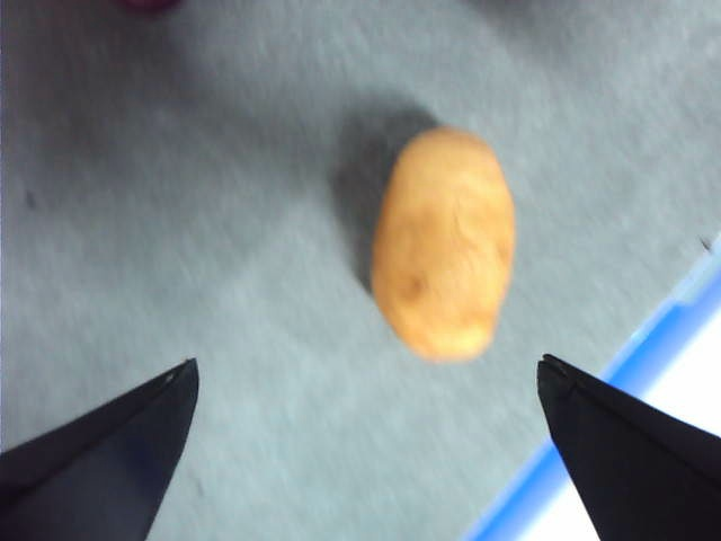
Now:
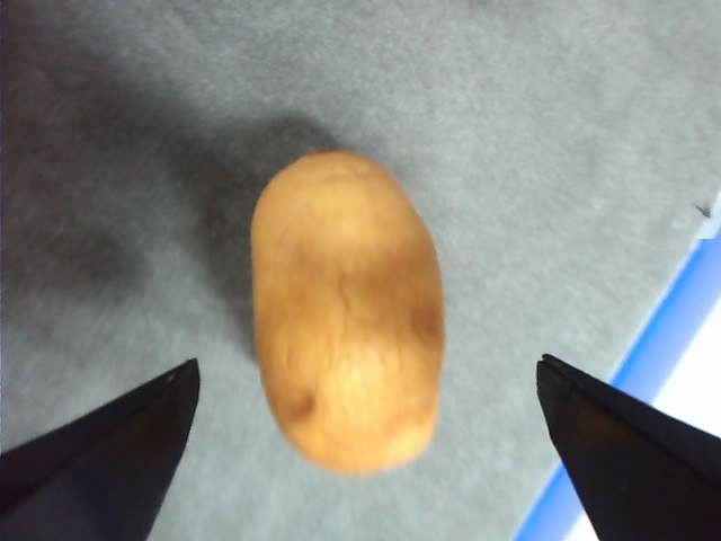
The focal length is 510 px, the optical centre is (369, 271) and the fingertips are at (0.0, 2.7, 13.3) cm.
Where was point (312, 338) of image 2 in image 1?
[429, 242]
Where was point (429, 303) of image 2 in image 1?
[507, 244]
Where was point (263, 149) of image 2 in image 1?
[395, 126]
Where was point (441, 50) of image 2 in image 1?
[529, 85]
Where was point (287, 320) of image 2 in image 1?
[414, 228]
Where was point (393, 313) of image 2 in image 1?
[484, 241]
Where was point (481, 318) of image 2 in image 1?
[526, 289]
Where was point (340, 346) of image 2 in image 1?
[447, 252]
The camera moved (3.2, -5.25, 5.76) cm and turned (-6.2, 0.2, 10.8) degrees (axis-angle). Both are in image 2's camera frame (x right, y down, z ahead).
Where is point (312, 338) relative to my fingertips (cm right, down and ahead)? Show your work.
Same point in image 1: (429, 242)
Lens distortion: small
With the camera's turn undone = (429, 242) rotated by (6.2, -0.2, -10.8) degrees = (416, 176)
Parallax in y = 176 - 338 = -162 px
Pixels from centre = 176 - 271 = -95 px
Depth = (focal length * move down - pixels from centre * move ahead) / parallax = (510 * (-5.25) - (-95) * 5.76) / (-162) = (-2677.5 - (-547.2)) / (-162) = -2130.3 / (-162) = 13.2 cm
Right of the camera = (x - centre x) * depth / focal length = (312 - 369) * 13.2 / 510 = -1.5 cm
Down from the camera = (y - centre y) * depth / focal length = (338 - 271) * 13.2 / 510 = 1.7 cm
From the fingertips = (right, down, depth) - fingertips = (-1.5, 1.7, 13.2) - (0.0, 2.7, 13.3) = (-1.5, -1.0, -0.1) cm
Would closing now pinch that exact spot? yes
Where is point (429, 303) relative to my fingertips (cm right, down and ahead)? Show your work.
Same point in image 1: (507, 244)
Lens distortion: small
With the camera's turn undone = (507, 244) rotated by (6.2, -0.2, -10.8) degrees = (494, 163)
Parallax in y = 163 - 303 = -140 px
Pixels from centre = 163 - 271 = -108 px
Depth = (focal length * move down - pixels from centre * move ahead) / parallax = (510 * (-5.25) - (-108) * 5.76) / (-140) = (-2677.5 - (-622.08)) / (-140) = -2055.42 / (-140) = 14.7 cm
Right of the camera = (x - centre x) * depth / focal length = (429 - 369) * 14.7 / 510 = 1.7 cm
Down from the camera = (y - centre y) * depth / focal length = (303 - 271) * 14.7 / 510 = 0.9 cm
From the fingertips = (right, down, depth) - fingertips = (1.7, 0.9, 14.7) - (0.0, 2.7, 13.3) = (1.7, -1.8, 1.4) cm
Would closing now pinch that exact spot? no
